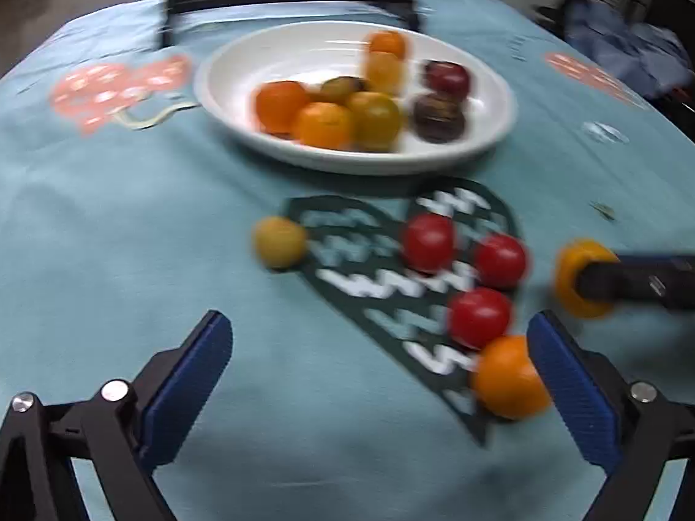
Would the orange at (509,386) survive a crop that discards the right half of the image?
No
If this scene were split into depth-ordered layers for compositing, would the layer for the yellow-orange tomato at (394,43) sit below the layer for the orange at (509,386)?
Yes
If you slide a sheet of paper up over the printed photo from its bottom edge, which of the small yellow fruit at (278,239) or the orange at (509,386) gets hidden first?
The orange
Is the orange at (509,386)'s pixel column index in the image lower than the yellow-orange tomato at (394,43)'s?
No
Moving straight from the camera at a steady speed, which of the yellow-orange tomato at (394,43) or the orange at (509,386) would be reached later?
The yellow-orange tomato
